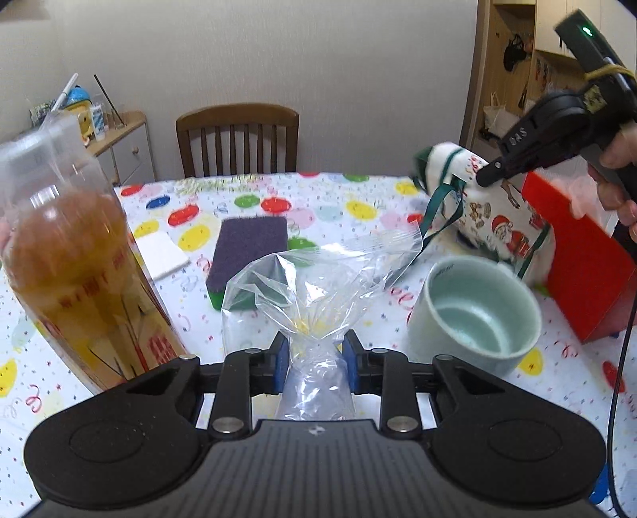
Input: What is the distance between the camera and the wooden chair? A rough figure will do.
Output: It's roughly 36 in from the lens.
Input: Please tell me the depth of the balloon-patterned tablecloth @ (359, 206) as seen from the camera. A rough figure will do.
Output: Roughly 16 in.
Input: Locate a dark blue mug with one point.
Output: This image doesn't seem to have a dark blue mug in it.
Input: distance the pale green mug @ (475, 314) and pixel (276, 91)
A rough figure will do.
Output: approx 40 in
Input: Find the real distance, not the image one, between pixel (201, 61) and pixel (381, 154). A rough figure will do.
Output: 31 in or so.
